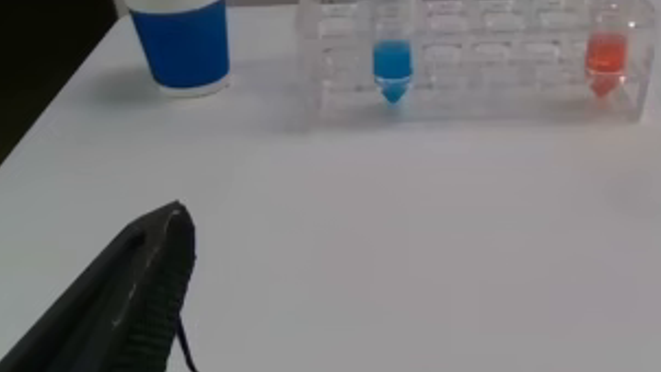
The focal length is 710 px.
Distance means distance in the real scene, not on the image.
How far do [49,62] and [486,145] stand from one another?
7.912 ft

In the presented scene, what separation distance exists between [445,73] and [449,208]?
11.6cm

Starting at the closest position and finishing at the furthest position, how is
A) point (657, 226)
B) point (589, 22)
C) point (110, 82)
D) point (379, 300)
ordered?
1. point (379, 300)
2. point (657, 226)
3. point (589, 22)
4. point (110, 82)

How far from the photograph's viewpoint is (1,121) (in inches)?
89.36

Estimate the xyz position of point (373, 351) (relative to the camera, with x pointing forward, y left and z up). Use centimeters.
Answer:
(32.6, -2.0, -7.8)

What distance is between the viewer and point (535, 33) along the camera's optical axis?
475 mm

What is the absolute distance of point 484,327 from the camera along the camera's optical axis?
0.333 m

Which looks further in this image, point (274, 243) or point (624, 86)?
point (624, 86)

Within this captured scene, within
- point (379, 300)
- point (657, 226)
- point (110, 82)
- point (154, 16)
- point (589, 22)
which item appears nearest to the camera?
point (379, 300)

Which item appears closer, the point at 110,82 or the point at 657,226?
the point at 657,226

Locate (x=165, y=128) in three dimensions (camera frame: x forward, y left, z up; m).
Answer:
(0.520, 0.115, 0.040)

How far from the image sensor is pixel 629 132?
1.544 feet

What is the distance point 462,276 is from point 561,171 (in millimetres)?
119

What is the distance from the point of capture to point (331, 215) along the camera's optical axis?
16.42 inches

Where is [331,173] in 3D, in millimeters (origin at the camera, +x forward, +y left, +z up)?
(454, -2, 7)

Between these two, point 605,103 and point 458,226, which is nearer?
point 458,226

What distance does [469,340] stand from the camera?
1.072 feet

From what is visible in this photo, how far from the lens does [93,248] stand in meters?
0.406

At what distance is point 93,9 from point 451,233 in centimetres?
285.8

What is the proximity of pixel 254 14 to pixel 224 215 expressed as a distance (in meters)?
0.325

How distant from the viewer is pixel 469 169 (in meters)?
0.446

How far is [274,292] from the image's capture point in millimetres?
366

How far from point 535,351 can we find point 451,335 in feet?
0.130
